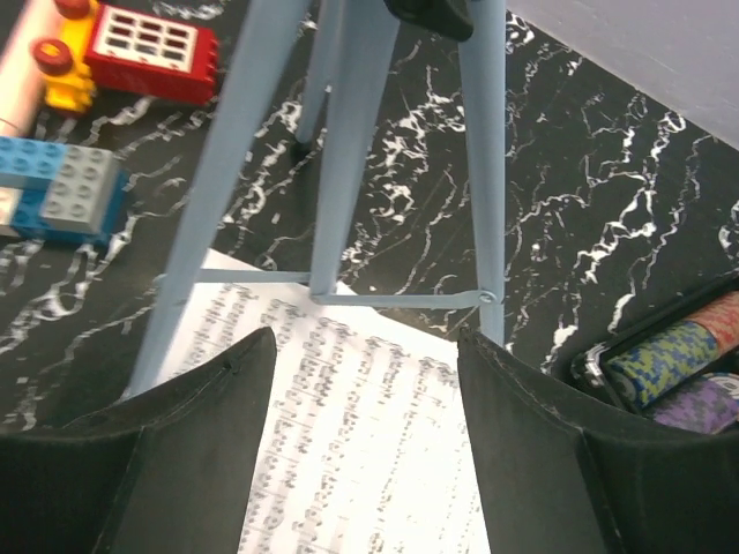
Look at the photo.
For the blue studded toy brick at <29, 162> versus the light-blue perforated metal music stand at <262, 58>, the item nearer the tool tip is the light-blue perforated metal music stand.
